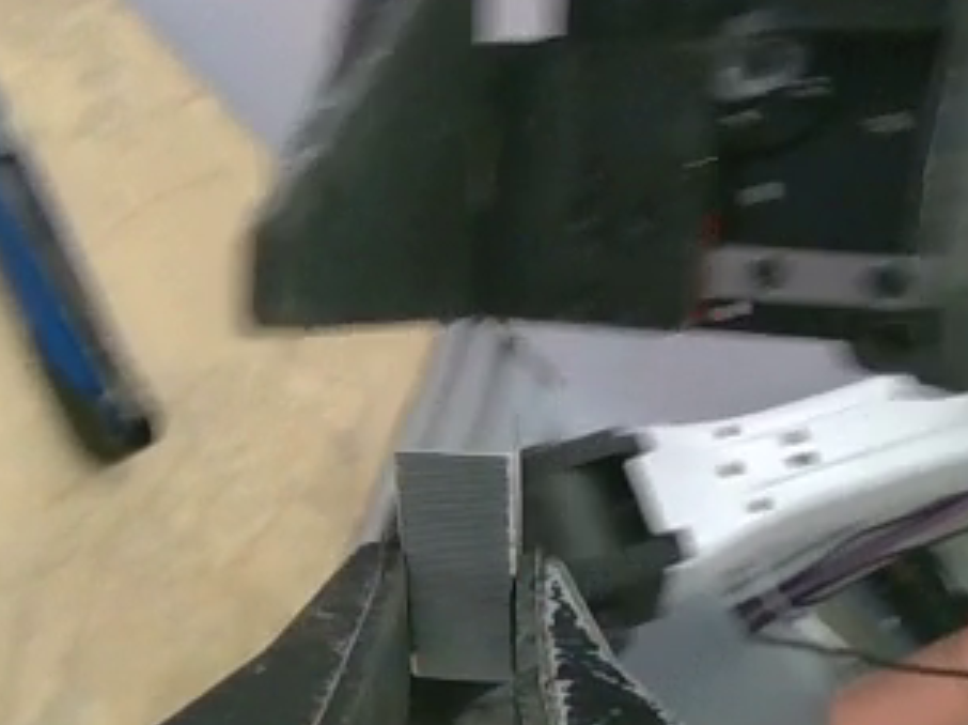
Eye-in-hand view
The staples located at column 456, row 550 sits 137 mm from the camera.
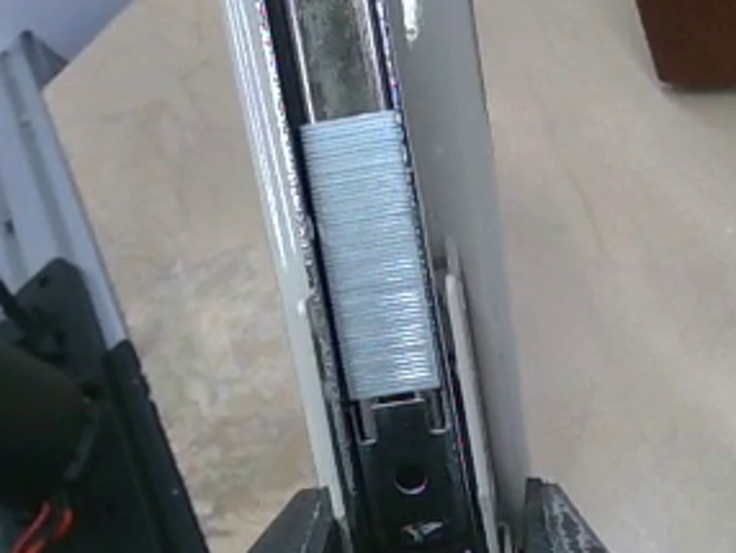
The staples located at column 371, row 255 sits 128 mm from the camera.
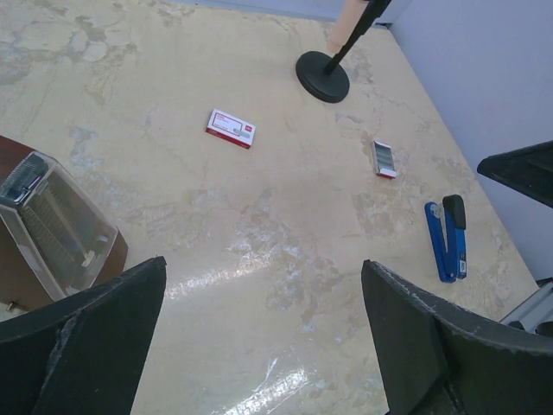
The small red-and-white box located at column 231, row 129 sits 493 mm from the camera.
